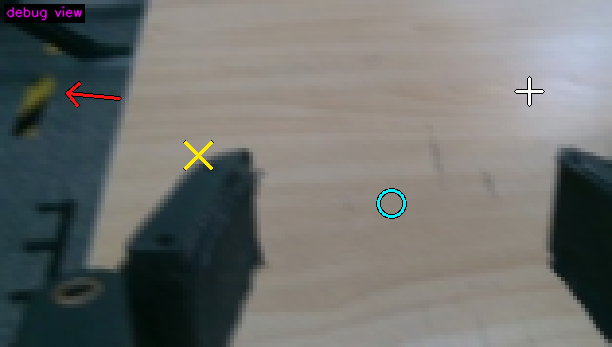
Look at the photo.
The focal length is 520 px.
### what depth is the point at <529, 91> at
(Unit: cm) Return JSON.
{"result_cm": 26.0}

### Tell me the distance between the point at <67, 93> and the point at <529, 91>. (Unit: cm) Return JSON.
{"result_cm": 112.9}

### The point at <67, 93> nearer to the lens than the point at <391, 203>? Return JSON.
{"result": false}

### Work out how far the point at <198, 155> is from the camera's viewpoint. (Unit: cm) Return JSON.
{"result_cm": 24.6}

